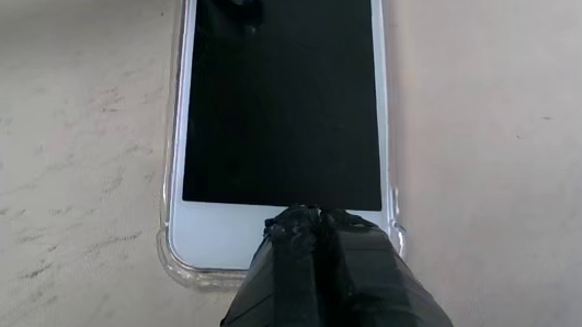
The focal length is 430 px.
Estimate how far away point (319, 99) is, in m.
0.12
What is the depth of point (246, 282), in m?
0.08
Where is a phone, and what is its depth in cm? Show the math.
Pixel: (249, 57)
Endpoints: (175, 113), (387, 94)
Apparent size = √((387 − 175)² + (113 − 94)²) = 213 px
Actual size ≈ 5.7 cm
Depth = focal length × actual size ÷ apparent size = 430 × 5.7 ÷ 213 = 11.5 cm
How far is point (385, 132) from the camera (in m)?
0.11
